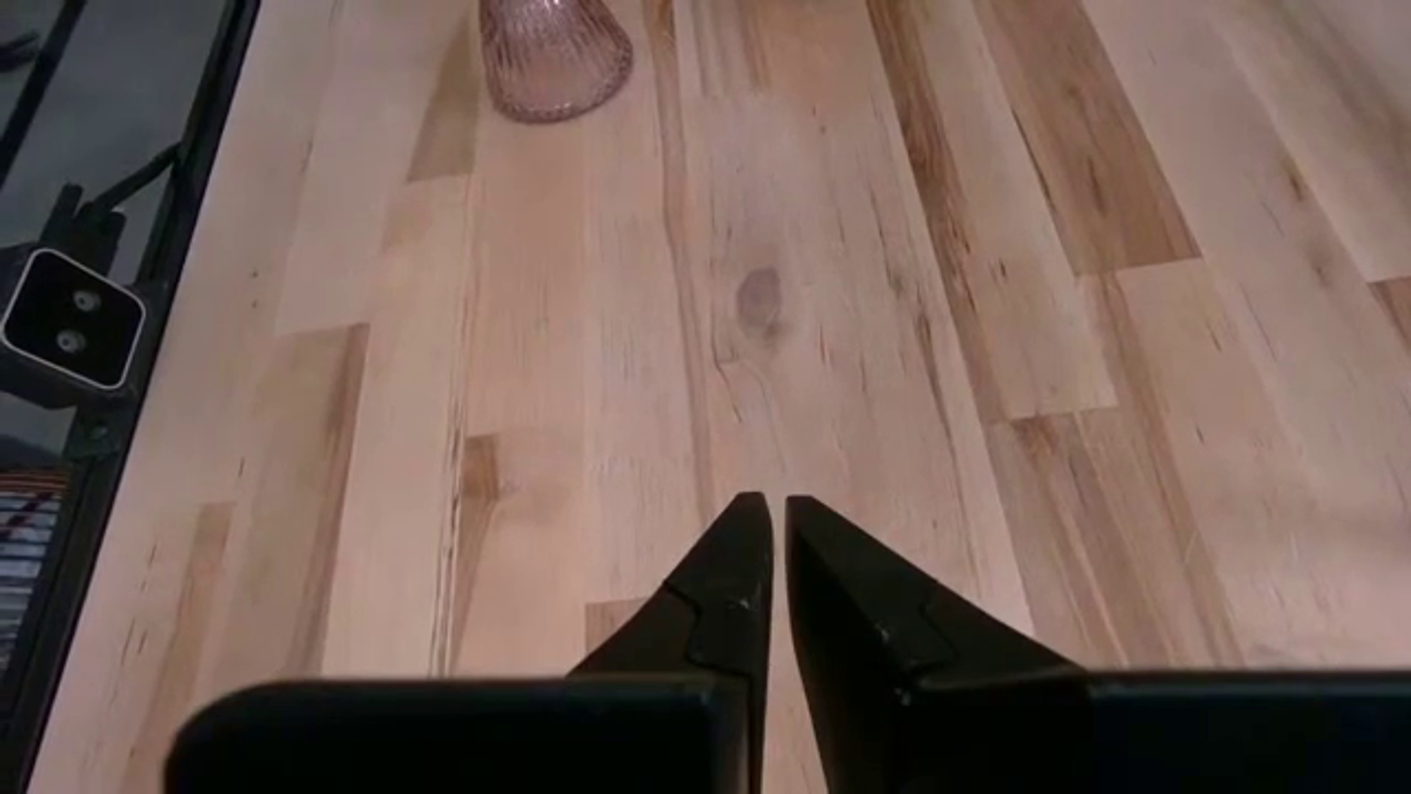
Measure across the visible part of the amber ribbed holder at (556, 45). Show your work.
Actual size ≈ 6.3 cm
Opposite edges: (486, 61), (631, 61)
Size in pixels = 631 - 486 = 145 px
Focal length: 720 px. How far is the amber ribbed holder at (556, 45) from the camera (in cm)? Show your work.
Distance = focal length × actual size / size in pixels = 720 × 6.3 / 145 = 31.3 cm
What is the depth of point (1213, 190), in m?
0.26
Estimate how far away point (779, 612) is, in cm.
21.6
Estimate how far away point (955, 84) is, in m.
0.30
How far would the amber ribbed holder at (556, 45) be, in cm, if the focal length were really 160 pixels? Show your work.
Distance = focal length × actual size / size in pixels = 160 × 6.3 / 145 = 7.0 cm
